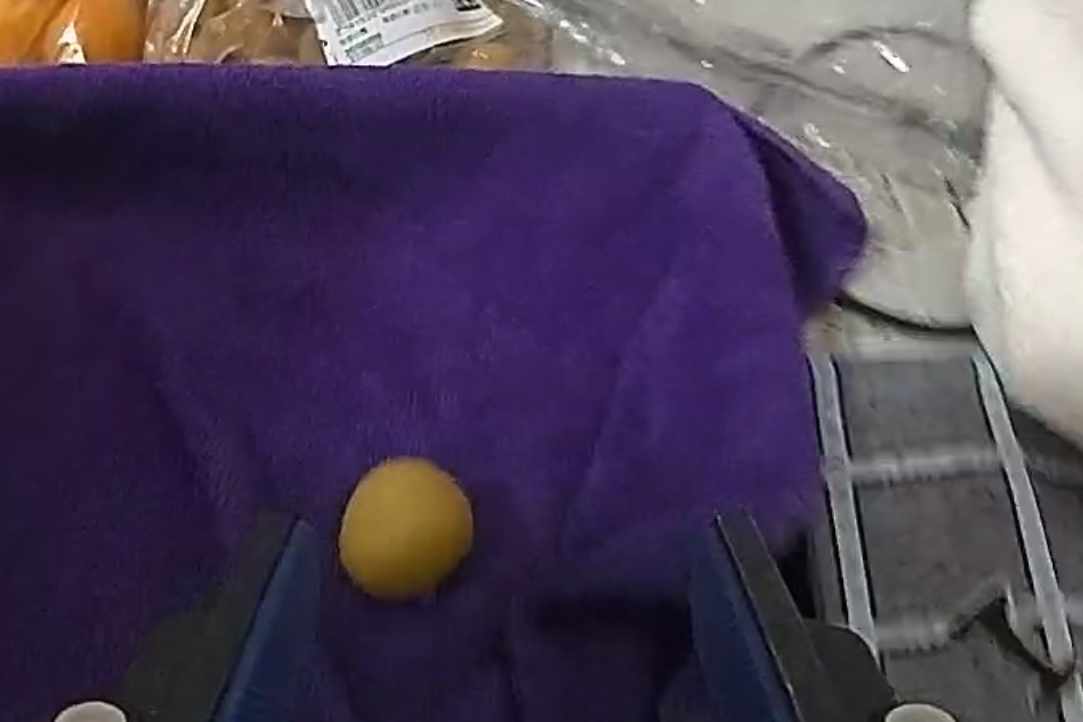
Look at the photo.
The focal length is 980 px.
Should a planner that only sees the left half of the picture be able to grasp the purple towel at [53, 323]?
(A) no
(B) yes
(B) yes

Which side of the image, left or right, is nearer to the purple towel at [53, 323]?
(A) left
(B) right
(A) left

